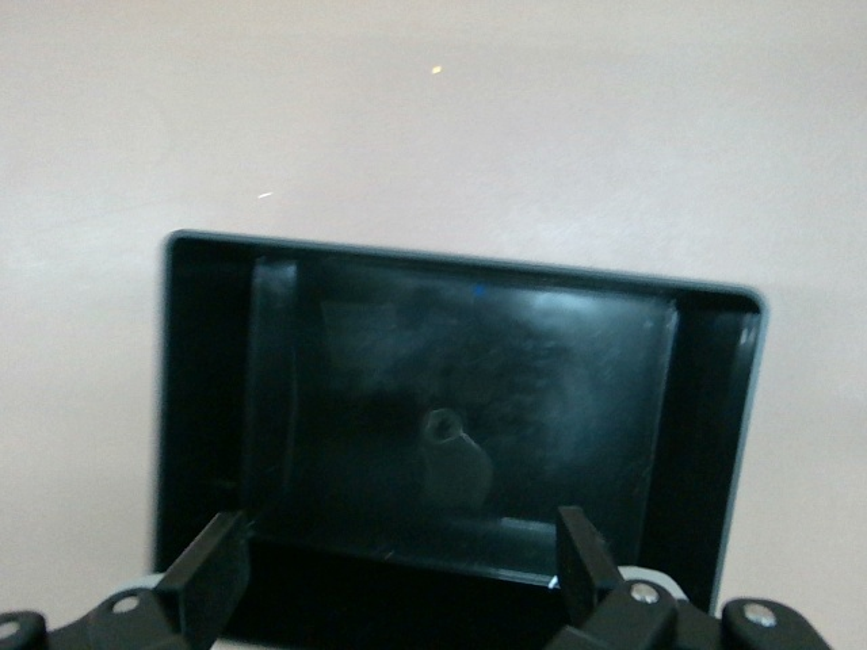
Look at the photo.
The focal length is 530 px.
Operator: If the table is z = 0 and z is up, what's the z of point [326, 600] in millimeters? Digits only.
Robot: 52
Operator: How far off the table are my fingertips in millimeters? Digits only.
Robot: 221
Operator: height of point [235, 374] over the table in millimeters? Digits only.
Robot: 16
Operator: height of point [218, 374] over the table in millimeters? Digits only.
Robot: 37
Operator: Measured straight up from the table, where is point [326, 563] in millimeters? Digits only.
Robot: 15
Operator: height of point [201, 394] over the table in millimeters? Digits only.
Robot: 55
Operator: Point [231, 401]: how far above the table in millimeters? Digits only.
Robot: 19
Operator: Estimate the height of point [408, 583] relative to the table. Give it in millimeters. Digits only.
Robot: 24
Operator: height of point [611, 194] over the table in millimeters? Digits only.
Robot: 0
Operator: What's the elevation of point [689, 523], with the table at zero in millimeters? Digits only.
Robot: 55
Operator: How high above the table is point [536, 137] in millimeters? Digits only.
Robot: 0
